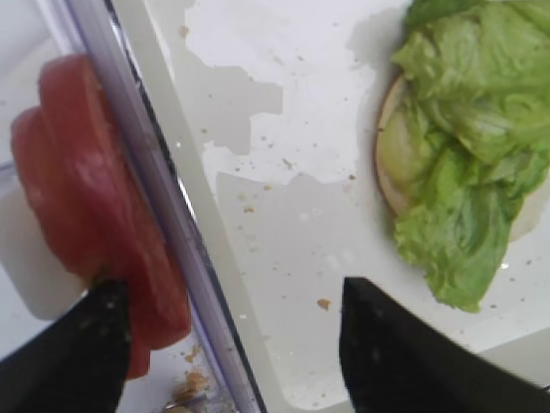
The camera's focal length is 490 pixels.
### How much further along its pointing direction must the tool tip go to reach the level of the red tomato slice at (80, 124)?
0.018 m

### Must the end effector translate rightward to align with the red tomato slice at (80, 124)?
no

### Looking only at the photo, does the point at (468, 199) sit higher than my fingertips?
yes

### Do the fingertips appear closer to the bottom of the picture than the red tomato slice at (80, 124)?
yes

